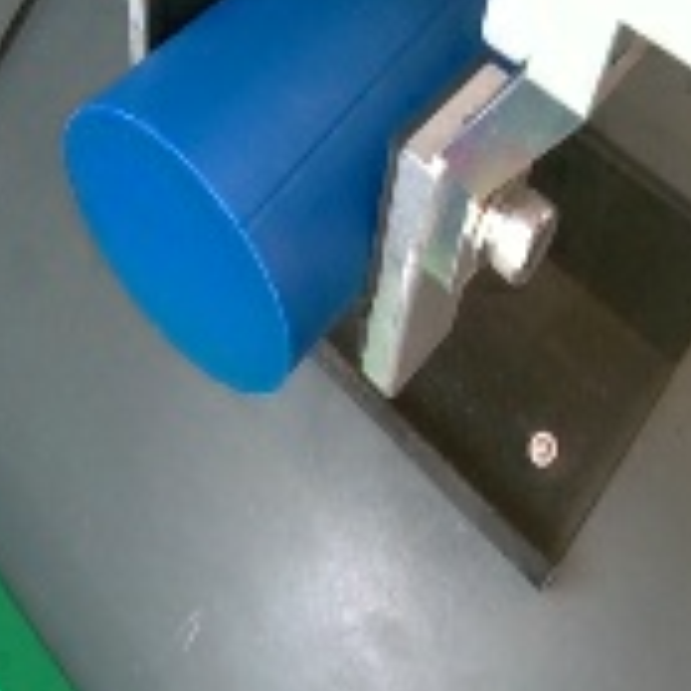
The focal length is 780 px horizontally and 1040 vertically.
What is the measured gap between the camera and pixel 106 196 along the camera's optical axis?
0.442ft

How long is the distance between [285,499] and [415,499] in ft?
0.175

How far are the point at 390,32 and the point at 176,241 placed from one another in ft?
0.147

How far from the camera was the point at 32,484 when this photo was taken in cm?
35.2

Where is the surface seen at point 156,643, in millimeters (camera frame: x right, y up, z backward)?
(-82, -97, -327)

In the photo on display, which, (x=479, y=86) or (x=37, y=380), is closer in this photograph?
(x=479, y=86)

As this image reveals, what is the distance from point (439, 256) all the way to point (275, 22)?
42 mm

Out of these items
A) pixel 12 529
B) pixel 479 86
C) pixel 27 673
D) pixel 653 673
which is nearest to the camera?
pixel 479 86

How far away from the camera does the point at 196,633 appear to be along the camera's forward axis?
324 mm

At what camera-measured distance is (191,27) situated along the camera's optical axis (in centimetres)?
13.5

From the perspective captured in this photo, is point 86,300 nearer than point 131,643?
No

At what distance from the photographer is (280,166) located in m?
0.117

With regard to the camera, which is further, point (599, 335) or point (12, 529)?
point (12, 529)

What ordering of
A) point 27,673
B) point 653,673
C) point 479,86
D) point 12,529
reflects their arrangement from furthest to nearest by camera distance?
point 12,529 → point 27,673 → point 653,673 → point 479,86

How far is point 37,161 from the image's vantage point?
0.380m

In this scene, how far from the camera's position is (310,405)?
0.329 meters

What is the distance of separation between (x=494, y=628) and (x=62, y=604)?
189 mm

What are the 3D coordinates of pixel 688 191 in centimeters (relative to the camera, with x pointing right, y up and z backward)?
(12.6, 4.3, -31.0)

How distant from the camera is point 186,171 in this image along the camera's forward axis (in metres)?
0.113

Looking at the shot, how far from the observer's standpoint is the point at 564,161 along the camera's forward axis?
29.2 centimetres

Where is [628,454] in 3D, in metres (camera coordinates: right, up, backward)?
(0.102, -0.030, -0.300)

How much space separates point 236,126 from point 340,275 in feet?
0.079

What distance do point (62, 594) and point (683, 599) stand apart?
25.3 centimetres
